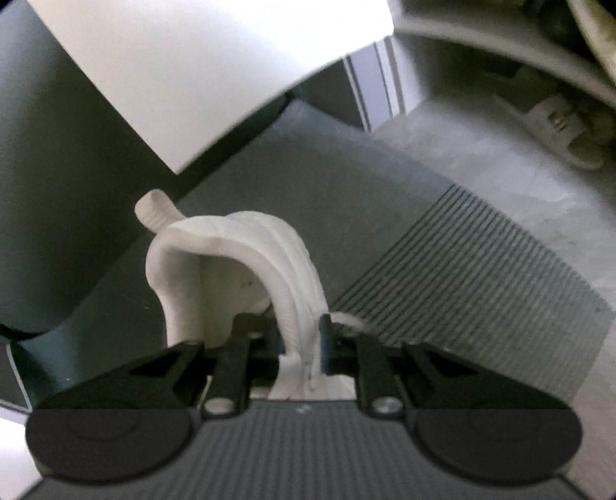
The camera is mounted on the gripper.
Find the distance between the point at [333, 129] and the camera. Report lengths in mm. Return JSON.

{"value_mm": 471}

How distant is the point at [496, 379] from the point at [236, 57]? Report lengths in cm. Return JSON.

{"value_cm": 37.0}

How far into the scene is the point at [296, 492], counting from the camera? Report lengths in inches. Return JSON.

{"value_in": 1.5}

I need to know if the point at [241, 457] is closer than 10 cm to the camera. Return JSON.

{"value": true}

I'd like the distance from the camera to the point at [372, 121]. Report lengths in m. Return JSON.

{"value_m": 0.441}

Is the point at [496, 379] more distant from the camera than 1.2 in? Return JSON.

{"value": true}

